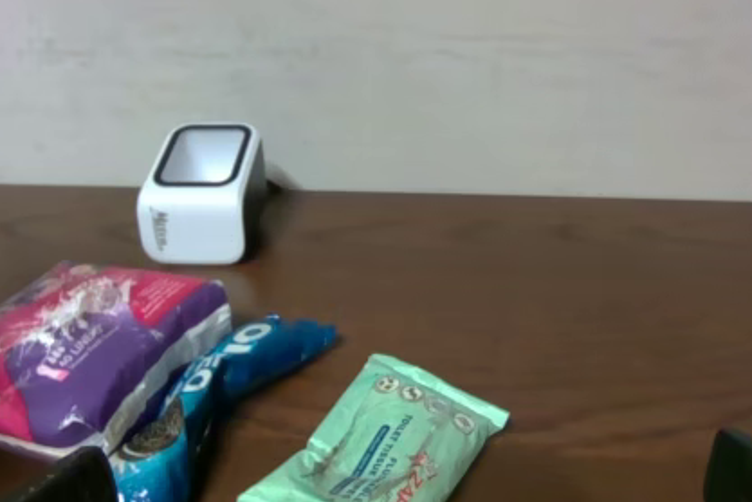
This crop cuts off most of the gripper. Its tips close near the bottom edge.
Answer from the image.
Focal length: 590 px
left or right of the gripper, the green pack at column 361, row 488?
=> Left
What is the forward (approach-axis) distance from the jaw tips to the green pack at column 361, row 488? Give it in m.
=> ~0.124 m
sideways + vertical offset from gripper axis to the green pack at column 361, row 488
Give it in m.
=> 0.017 m to the left, then 0.119 m down
